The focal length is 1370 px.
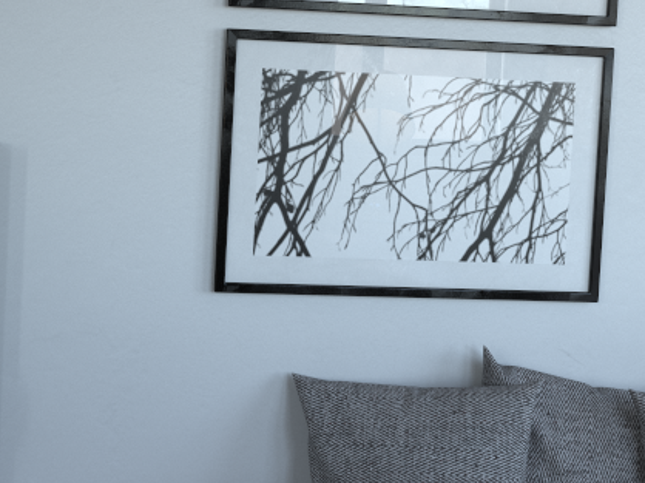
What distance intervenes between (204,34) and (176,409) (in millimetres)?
749

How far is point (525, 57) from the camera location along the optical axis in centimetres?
275

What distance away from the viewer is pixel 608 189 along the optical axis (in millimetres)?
2844

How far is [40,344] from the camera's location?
2.70 meters

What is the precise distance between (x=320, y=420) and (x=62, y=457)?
1.69 feet

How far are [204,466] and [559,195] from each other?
902 mm

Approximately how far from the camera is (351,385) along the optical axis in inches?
108

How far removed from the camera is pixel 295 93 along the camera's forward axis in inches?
106

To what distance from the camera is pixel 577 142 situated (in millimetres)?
2800

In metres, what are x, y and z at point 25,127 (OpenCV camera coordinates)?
(-0.58, -0.22, 2.62)

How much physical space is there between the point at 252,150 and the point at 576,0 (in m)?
0.72

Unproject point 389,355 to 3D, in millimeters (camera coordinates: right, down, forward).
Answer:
(135, 229, 2824)

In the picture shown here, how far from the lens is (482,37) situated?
275 cm

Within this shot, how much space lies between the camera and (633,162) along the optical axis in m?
2.84

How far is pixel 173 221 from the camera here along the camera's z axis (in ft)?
8.87

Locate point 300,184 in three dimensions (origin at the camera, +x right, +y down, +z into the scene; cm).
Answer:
(-4, -11, 272)

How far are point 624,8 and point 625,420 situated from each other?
82cm

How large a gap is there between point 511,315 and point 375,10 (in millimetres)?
689
